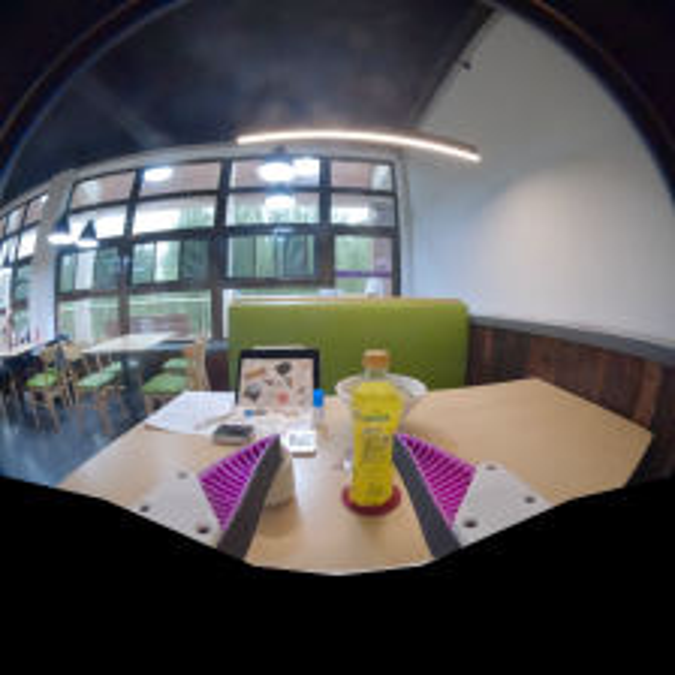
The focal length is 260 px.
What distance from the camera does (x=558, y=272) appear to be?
0.684 metres

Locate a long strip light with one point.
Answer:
[357,137]

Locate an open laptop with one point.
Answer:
[275,384]

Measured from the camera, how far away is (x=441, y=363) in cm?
141.3

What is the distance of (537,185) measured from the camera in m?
0.680

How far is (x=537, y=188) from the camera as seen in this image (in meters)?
0.687

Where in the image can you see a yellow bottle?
(372, 438)

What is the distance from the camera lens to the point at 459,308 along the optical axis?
4.581 feet

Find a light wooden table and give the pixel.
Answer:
(528, 438)
